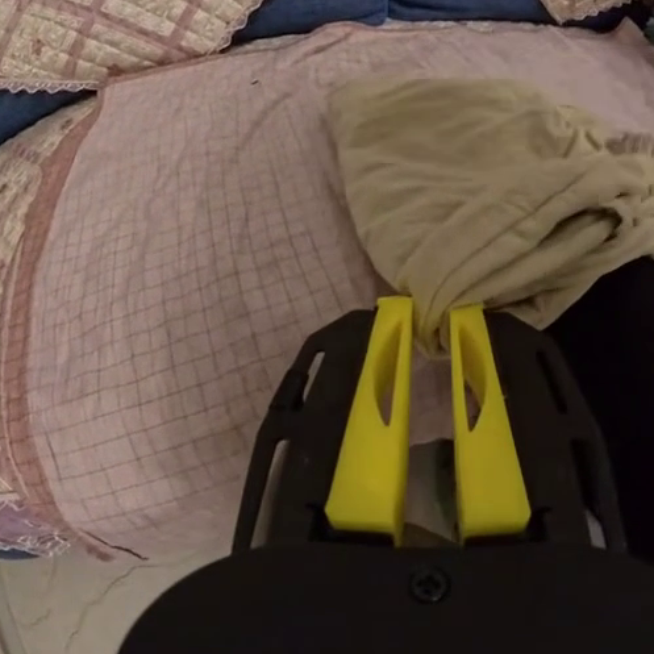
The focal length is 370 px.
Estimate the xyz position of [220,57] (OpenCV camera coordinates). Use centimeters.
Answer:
(-29.3, -61.0, 73.4)

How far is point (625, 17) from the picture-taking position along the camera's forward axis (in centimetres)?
66.1

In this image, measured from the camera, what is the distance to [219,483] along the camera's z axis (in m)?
0.38

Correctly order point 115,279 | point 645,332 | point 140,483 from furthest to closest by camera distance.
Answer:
point 115,279 → point 140,483 → point 645,332

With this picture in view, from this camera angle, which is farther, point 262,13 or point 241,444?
point 262,13

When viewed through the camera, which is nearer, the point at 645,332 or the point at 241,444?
the point at 645,332

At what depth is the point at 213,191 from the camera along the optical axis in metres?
0.50

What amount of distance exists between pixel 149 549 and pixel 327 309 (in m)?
0.37

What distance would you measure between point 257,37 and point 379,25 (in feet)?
1.14

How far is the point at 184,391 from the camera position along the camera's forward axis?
1.273ft

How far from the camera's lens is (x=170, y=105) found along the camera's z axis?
64.9cm

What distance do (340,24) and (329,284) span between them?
0.72 metres

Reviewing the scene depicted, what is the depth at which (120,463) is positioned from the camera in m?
0.37

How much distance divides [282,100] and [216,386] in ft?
1.62

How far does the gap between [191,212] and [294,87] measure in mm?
334

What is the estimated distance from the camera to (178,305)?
1.390 ft

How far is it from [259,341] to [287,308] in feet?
0.15

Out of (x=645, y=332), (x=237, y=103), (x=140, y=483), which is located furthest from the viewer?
(x=237, y=103)

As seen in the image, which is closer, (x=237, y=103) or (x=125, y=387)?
(x=125, y=387)

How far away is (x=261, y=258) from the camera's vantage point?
1.425ft

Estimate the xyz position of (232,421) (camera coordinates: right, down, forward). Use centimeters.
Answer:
(-10.0, 9.6, 37.9)

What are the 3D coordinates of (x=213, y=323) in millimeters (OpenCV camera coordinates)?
(-126, -3, 410)

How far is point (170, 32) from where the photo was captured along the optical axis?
2.204ft
